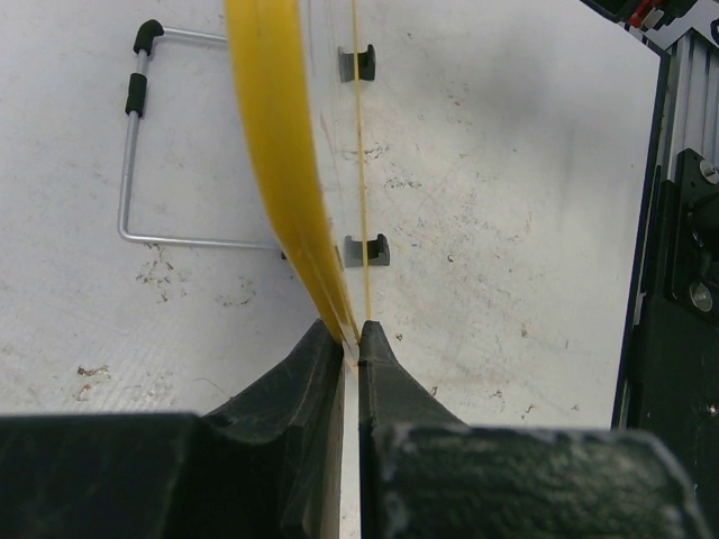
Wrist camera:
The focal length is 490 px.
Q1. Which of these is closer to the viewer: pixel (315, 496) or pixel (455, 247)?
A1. Pixel (315, 496) is closer to the camera.

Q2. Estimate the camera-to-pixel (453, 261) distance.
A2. Approximately 0.370 meters.

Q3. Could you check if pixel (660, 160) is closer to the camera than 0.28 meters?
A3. no

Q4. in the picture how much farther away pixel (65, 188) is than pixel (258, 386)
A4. Estimated 0.192 meters.

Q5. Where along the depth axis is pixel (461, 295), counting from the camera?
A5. 0.362 meters, roughly.

